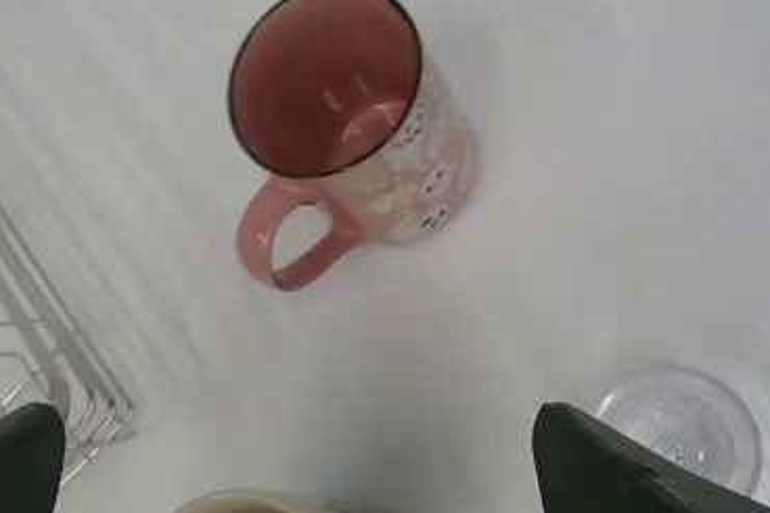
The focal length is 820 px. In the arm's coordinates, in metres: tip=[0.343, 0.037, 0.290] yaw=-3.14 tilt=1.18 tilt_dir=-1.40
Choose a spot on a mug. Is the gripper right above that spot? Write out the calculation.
Mug: at (342, 107)
Spot straight below the gripper: (516, 487)
Error right in the image ≈ -0.070 m
Error up in the image ≈ 0.190 m
Image right, in the arm's axes = (cos(yaw), sin(yaw)) = (cos(-3.14), sin(-3.14)) = (-1.000, -0.002)
Image up, in the arm's axes = (-sin(yaw), cos(yaw)) = (0.002, -1.000)
Move = error right * image right + error up * image up = -0.070 * (-1.000, -0.002) + 0.190 * (0.002, -1.000) = (0.070, -0.190) m
Goal = tip + move = (0.343, 0.037) + (0.070, -0.190) = (0.413, -0.153) m
Distance to move = sqrt(0.070^2 + (-0.190)^2) = 0.202 m
Lined up (within 0.02 m)? 0.202 >= 0.02, so no
